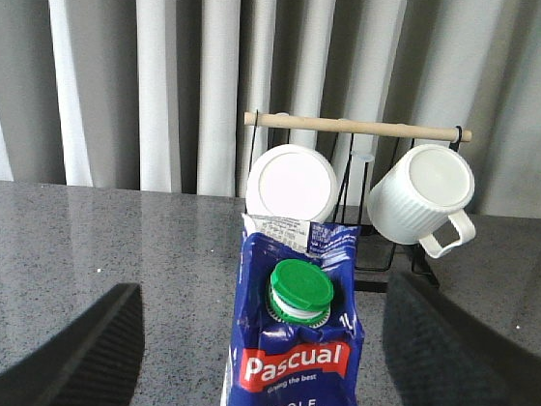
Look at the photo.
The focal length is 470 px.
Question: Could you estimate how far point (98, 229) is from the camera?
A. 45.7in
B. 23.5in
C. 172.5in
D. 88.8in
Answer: B. 23.5in

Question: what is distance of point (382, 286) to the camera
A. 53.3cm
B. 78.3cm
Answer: A. 53.3cm

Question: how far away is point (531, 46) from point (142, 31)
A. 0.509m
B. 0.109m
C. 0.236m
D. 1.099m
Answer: A. 0.509m

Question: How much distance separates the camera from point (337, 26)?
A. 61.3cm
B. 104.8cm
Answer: A. 61.3cm

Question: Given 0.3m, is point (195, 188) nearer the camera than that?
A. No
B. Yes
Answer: A. No

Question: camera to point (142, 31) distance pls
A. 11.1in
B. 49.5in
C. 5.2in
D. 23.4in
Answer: D. 23.4in

